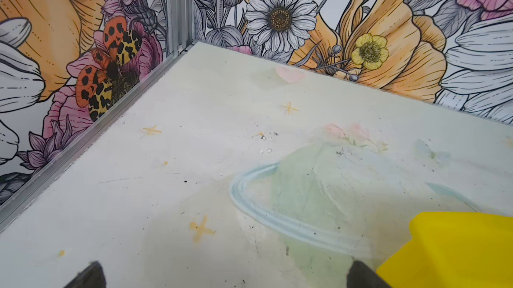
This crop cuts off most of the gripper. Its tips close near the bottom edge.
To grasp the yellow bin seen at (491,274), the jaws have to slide right.
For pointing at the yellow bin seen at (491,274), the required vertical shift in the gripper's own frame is down.
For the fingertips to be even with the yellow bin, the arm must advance 0.07m.
